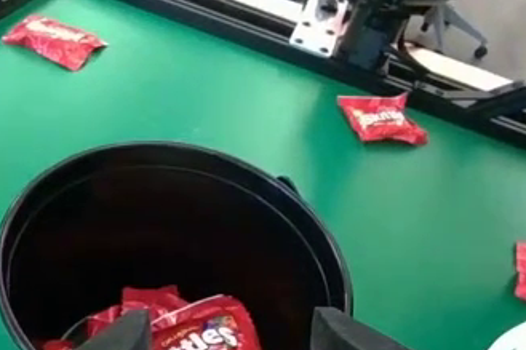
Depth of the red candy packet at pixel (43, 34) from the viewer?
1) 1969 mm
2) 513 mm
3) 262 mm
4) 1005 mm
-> 2
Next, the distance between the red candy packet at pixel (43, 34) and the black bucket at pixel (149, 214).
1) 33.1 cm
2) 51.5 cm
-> 1
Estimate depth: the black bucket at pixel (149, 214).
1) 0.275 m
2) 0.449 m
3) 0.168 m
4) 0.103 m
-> 1
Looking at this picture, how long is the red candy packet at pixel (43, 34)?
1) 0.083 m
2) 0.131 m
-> 1
